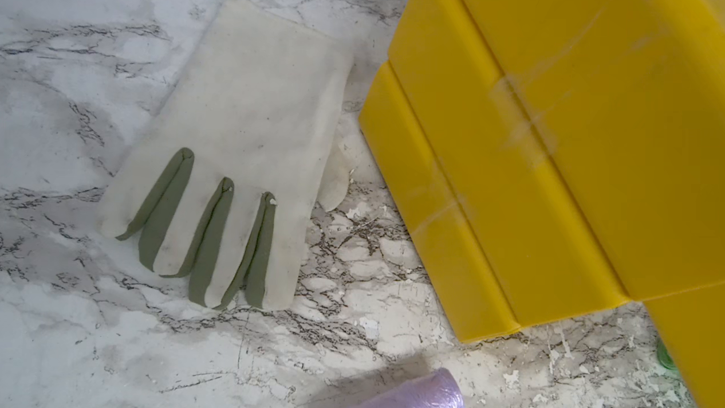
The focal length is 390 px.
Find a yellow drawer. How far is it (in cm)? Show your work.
Location: (553, 271)
Edges: (407, 4), (575, 315)
Apparent size = √((575 - 407)² + (315 - 4)²) = 353 px
Real size ≈ 19.6 cm
Distance = focal length × real size / apparent size = 390 × 19.6 / 353 = 21.7 cm
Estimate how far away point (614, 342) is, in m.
0.35
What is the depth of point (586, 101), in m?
0.16
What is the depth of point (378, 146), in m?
0.33
